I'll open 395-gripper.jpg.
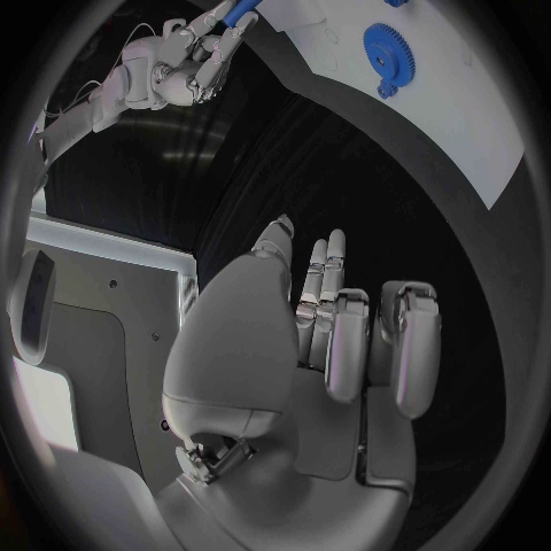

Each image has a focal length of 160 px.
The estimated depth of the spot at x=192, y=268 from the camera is one thousand six hundred thirty-five millimetres.
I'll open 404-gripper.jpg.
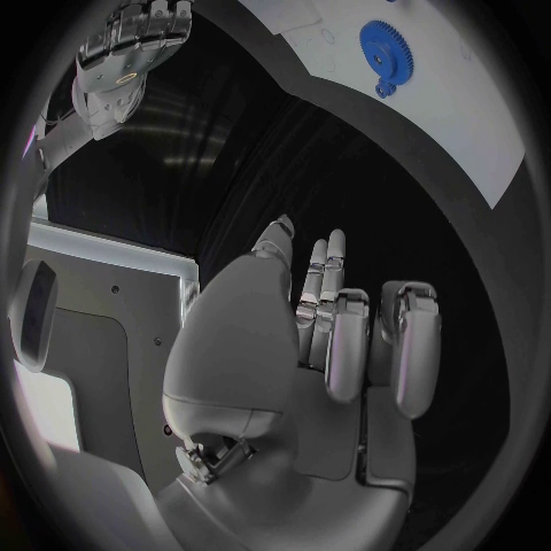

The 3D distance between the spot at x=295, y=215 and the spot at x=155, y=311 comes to one thousand five hundred forty millimetres.
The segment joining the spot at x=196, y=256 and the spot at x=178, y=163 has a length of nine hundred thirty-six millimetres.
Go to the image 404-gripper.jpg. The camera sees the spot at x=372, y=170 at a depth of three hundred sixty-five millimetres.
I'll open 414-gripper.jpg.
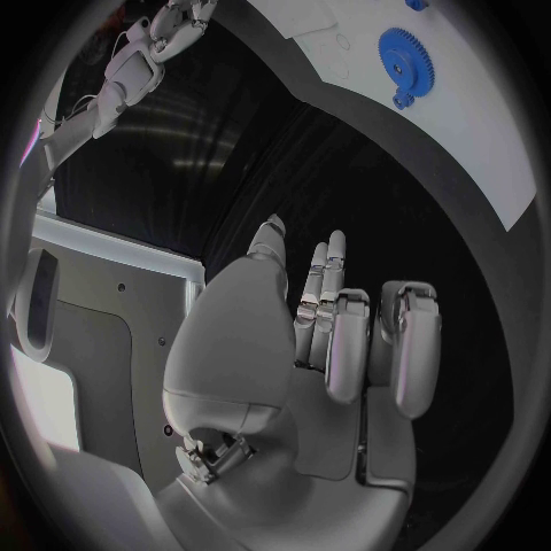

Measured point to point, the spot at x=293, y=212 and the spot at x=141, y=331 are one thousand six hundred five millimetres apart.
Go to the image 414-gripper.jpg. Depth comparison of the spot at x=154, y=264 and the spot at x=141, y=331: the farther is the spot at x=154, y=264.
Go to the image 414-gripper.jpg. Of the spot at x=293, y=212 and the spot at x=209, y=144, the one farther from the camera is the spot at x=209, y=144.
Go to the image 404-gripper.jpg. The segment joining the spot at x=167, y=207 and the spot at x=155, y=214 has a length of one hundred seventy-four millimetres.
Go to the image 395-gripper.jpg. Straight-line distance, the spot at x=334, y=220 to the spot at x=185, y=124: one thousand fifty-one millimetres.
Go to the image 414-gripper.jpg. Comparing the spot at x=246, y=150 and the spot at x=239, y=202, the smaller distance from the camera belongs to the spot at x=246, y=150.
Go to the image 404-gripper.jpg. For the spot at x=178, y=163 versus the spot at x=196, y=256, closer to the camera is the spot at x=178, y=163.
